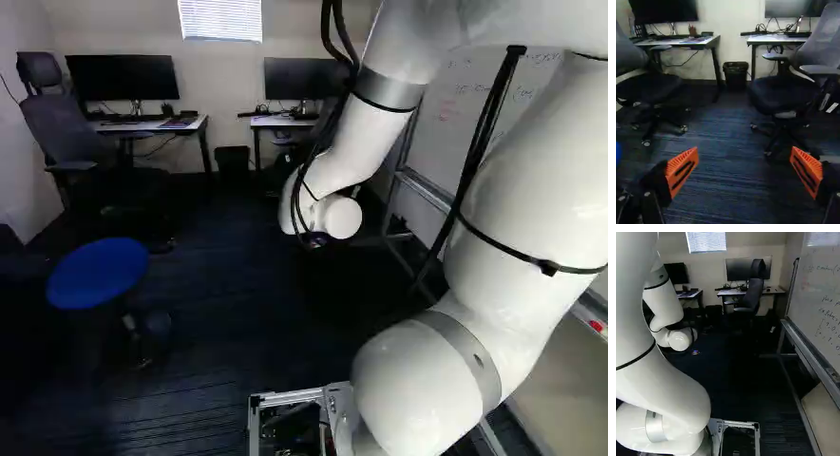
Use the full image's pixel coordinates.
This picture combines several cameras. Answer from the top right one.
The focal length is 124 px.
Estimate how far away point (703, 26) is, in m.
1.63
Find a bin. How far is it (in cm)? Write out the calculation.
Pixel: (736, 75)
Edge pixels: (735, 62), (735, 91)
Apparent size = 91 - 62 = 29 px
Real size ≈ 41.9 cm
Depth = focal length × real size / apparent size = 124 × 41.9 / 29 = 179.2 cm
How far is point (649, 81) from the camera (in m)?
1.11
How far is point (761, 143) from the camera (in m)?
1.21
